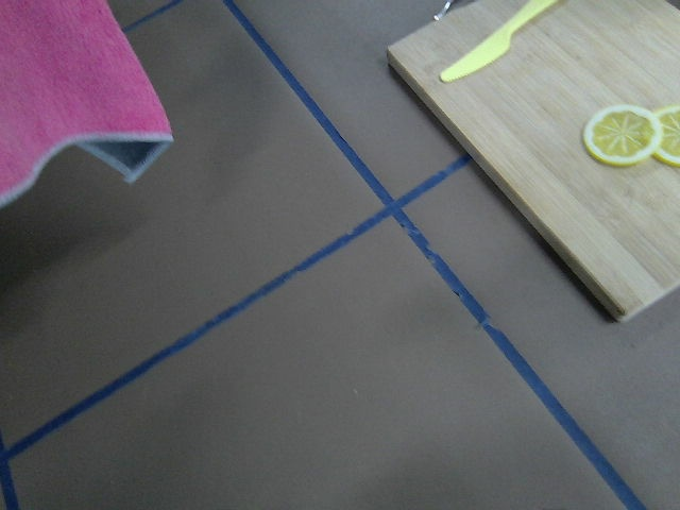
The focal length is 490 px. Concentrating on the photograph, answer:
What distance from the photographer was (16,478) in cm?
40.9

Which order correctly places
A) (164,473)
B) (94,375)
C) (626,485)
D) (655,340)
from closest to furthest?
(626,485)
(655,340)
(164,473)
(94,375)

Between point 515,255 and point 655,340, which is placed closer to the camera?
point 655,340

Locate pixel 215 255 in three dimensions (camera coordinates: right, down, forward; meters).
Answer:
(-0.121, 0.002, 0.470)

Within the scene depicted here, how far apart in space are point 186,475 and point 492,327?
10.56 inches

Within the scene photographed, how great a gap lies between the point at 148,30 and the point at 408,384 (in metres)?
0.559

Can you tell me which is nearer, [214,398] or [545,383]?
[545,383]

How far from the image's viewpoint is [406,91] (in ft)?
1.681

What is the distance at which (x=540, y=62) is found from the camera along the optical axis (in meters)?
0.474

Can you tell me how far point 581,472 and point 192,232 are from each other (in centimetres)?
38.6

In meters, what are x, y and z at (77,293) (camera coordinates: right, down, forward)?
(-0.259, 0.040, 0.481)

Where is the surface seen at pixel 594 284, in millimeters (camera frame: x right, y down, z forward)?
(195, 24, 377)

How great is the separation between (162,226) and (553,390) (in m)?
0.385

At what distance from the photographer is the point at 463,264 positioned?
1.374ft

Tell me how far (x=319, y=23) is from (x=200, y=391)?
43.9cm

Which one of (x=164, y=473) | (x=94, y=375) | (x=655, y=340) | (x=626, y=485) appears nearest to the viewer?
(x=626, y=485)

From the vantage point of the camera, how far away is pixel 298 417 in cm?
38.9

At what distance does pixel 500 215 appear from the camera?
43.2 centimetres

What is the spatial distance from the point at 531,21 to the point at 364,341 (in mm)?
362

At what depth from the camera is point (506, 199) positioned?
43.7 centimetres

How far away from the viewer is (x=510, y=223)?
42.7cm

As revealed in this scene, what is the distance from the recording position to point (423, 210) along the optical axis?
0.448 metres

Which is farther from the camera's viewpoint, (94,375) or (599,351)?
(94,375)
